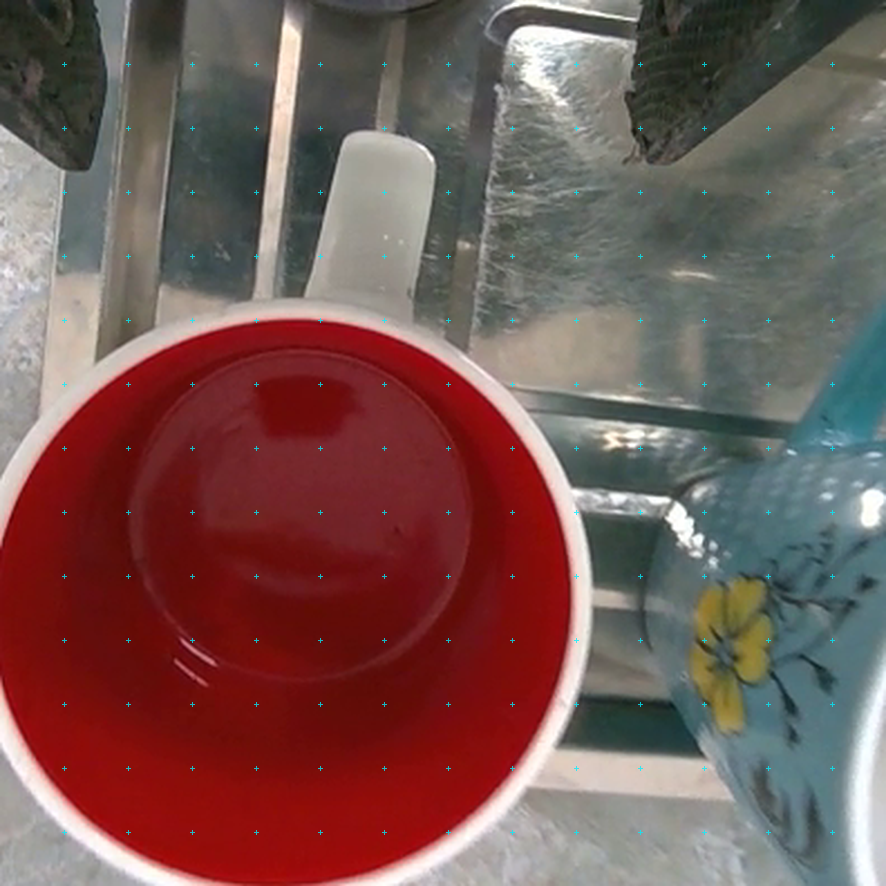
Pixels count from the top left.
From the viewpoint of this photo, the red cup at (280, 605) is 0.189 m away.
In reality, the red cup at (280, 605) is 0.083 m wide.
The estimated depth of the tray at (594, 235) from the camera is 0.198 m.
